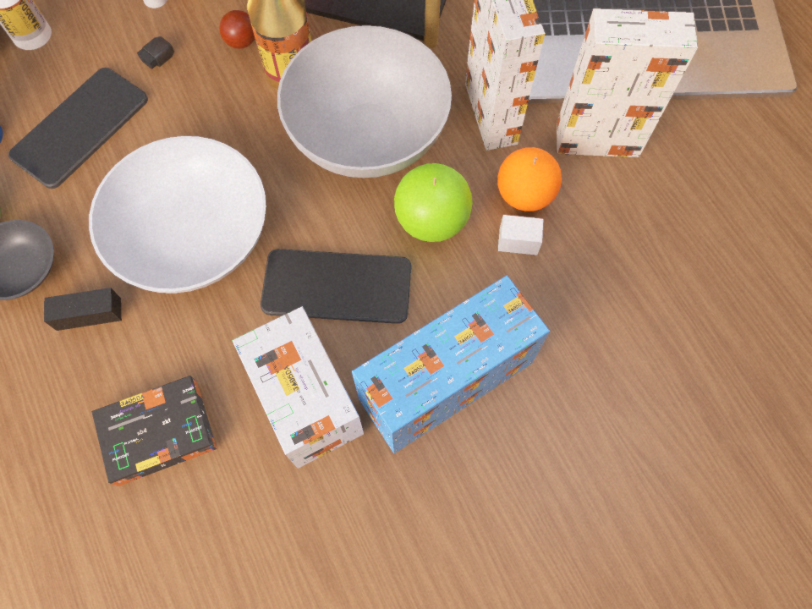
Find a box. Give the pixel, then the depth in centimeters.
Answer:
(449, 363), 62.4 centimeters

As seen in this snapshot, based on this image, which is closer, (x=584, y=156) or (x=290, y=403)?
(x=290, y=403)

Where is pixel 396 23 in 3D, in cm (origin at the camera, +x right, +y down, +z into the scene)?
(-1.2, -33.8, 87.5)

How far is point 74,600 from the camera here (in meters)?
0.648

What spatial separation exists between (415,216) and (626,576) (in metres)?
0.388

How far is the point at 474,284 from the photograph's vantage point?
759 millimetres

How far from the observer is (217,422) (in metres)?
0.706

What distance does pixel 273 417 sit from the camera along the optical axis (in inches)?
24.78

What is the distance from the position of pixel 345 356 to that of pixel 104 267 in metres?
0.275

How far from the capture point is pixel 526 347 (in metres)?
0.633

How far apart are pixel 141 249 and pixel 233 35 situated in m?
0.274

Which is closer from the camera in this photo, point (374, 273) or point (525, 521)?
point (525, 521)

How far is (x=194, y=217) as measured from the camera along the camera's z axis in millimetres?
784

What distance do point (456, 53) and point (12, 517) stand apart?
2.238 feet

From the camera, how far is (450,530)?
669 millimetres

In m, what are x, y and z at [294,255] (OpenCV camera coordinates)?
(-0.117, -0.052, 0.763)

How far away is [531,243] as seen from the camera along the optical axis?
747 mm

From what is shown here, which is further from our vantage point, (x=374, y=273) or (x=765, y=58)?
(x=765, y=58)
